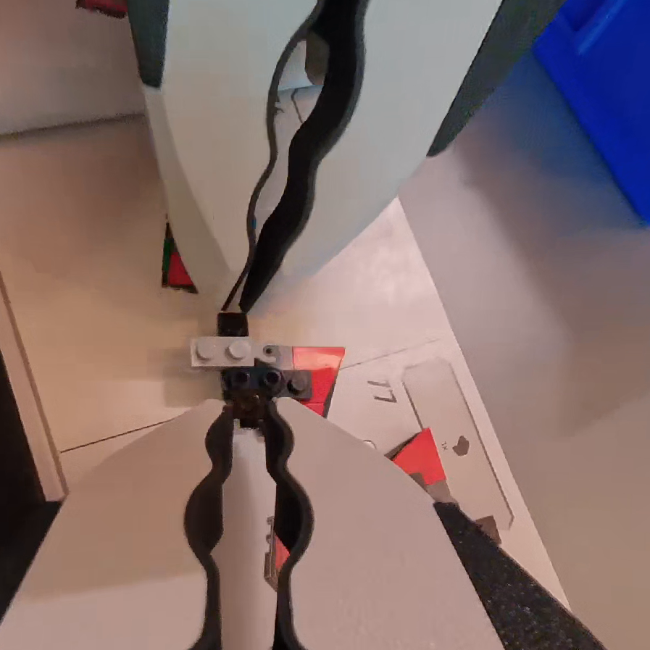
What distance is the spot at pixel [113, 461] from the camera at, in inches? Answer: 3.8 in from the camera.
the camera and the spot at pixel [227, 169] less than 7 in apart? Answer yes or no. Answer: yes
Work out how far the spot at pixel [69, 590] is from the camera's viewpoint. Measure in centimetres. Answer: The camera is 6.9 cm from the spot at pixel [69, 590].
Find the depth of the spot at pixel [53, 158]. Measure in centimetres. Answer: About 17.3 cm.
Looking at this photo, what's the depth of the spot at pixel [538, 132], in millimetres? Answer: 232 mm.
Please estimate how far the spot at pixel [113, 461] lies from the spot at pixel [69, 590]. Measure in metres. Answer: approx 0.030 m
